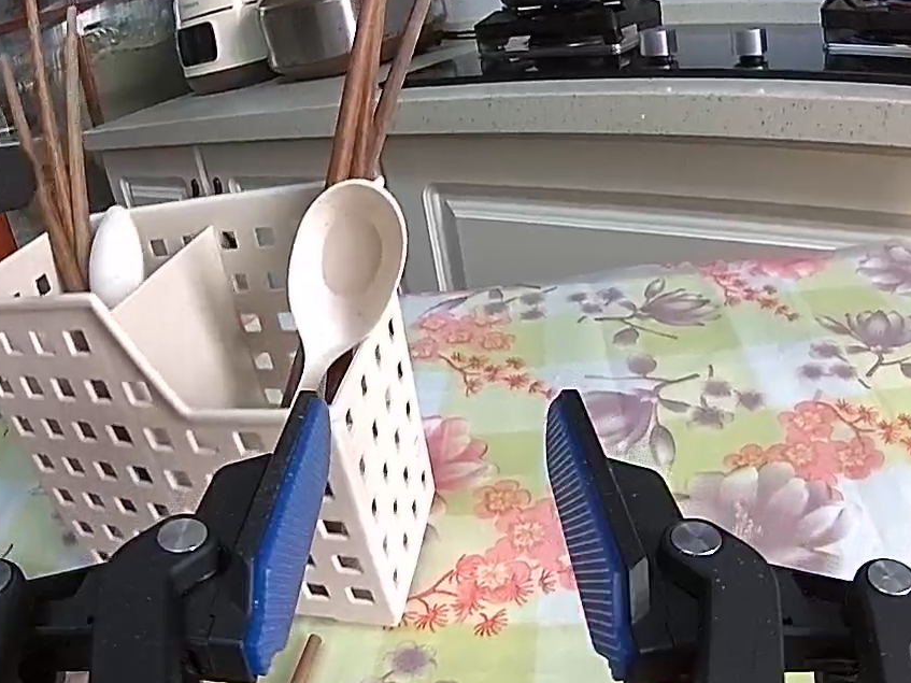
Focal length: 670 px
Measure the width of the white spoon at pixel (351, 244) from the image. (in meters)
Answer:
~0.03 meters.
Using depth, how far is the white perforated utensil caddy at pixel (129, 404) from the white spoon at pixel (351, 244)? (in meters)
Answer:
~0.09 meters.
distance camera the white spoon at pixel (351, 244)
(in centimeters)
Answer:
~19 centimeters.
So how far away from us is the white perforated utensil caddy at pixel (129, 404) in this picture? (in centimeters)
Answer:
~19 centimeters.
